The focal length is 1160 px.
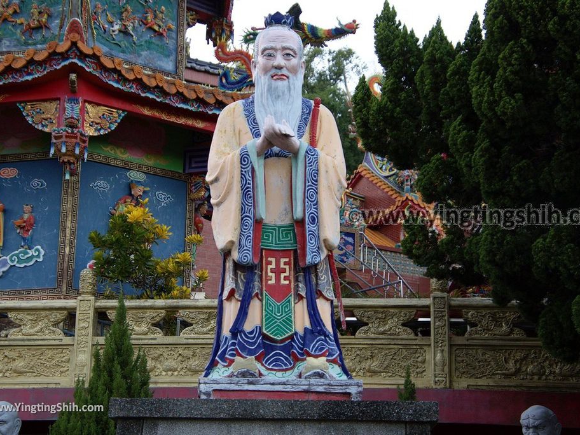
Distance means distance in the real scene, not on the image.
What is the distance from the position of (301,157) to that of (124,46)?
8.09 m

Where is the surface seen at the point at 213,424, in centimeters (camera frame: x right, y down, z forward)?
(-51, 137, 769)

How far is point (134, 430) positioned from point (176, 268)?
228 inches

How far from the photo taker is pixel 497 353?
11.6m

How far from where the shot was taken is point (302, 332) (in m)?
8.63

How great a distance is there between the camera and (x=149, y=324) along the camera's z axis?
1213 cm

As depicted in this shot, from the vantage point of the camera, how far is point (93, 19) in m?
16.0

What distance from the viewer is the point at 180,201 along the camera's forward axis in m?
16.1

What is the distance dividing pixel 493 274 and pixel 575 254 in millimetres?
849

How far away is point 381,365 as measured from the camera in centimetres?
1172

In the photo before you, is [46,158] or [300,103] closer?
[300,103]

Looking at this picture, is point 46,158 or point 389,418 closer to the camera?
point 389,418

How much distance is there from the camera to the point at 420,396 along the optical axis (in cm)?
1146

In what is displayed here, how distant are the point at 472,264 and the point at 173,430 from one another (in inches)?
184

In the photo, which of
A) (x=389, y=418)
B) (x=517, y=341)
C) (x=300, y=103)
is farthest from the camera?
(x=517, y=341)

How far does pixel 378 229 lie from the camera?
23.7 m

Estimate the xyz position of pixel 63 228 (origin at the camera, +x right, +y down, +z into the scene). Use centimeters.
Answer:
(-290, 14, 1490)

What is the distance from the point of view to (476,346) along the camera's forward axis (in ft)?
38.3

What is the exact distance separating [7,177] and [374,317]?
5.95 metres

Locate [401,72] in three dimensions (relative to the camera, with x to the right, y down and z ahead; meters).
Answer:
(1.20, -1.56, 12.48)

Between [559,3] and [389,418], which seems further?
[559,3]

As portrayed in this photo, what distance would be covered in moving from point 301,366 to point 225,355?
57cm

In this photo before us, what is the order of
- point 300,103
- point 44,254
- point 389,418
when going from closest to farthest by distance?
point 389,418 < point 300,103 < point 44,254
